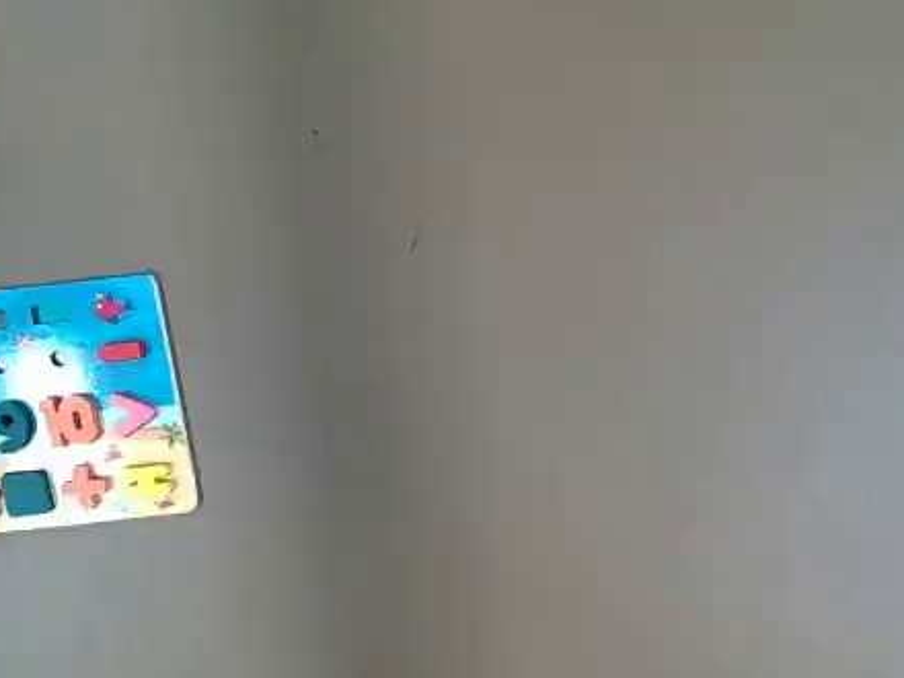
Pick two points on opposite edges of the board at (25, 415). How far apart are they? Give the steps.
Actual size ~ 18.0 cm
Endpoints: (12, 288), (38, 528)
Size in pixels = sqrt((38 - 12)**2 + (528 - 288)**2) = 241 px
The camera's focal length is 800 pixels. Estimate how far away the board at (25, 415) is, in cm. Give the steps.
Distance from the camera = focal length * actual size / size in pixels = 800 * 18.0 / 241 = 59.8 cm
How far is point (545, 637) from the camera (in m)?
0.62
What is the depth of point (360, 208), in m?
0.56
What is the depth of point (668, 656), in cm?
62.5
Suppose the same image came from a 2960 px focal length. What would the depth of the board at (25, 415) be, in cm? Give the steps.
Distance from the camera = focal length * actual size / size in pixels = 2960 * 18.0 / 241 = 221.1 cm
